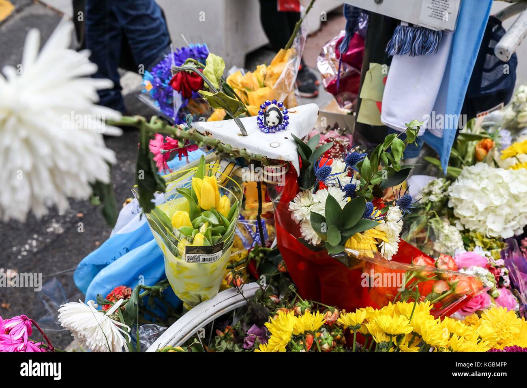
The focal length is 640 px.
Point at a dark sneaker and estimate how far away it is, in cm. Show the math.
Location: (307, 83)
Endpoints: (302, 66), (311, 97)
Span in pixels = sqrt((311 - 302)^2 + (97 - 66)^2) = 32 px
True span: about 19.1 cm
Depth = focal length * true span / span in pixels = 640 * 19.1 / 32 = 382.0 cm
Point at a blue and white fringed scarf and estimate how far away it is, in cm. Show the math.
Location: (414, 40)
Endpoints: (388, 43), (442, 37)
Span in pixels = sqrt((442 - 388)^2 + (43 - 37)^2) = 54 px
True span: about 13.6 cm
Depth = focal length * true span / span in pixels = 640 * 13.6 / 54 = 161.2 cm
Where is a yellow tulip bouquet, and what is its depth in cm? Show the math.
Location: (196, 229)
Endpoints: (189, 308), (203, 156)
Span in pixels = sqrt((203 - 189)^2 + (308 - 156)^2) = 153 px
True span: about 31.4 cm
Depth = focal length * true span / span in pixels = 640 * 31.4 / 153 = 131.3 cm
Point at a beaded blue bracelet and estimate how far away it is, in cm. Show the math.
Location: (272, 117)
Endpoints: (268, 133), (277, 101)
Span in pixels = sqrt((277 - 268)^2 + (133 - 101)^2) = 33 px
True span: about 7.0 cm
Depth = focal length * true span / span in pixels = 640 * 7.0 / 33 = 135.8 cm
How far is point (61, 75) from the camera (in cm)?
85.6
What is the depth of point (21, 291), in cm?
255.3
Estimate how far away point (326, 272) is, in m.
1.372
